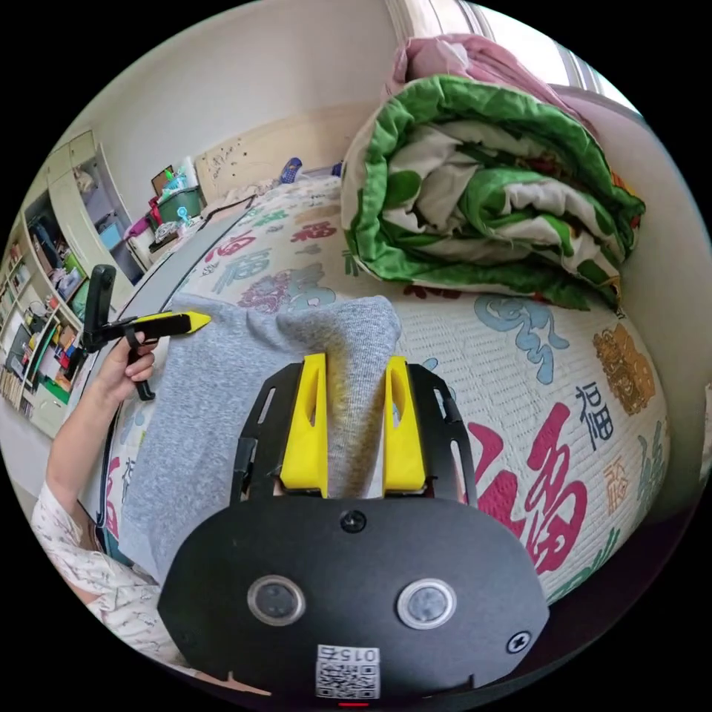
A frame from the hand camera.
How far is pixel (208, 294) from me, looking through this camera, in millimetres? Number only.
636
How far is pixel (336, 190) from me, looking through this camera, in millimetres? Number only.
1252
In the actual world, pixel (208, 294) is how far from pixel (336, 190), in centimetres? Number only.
125.7
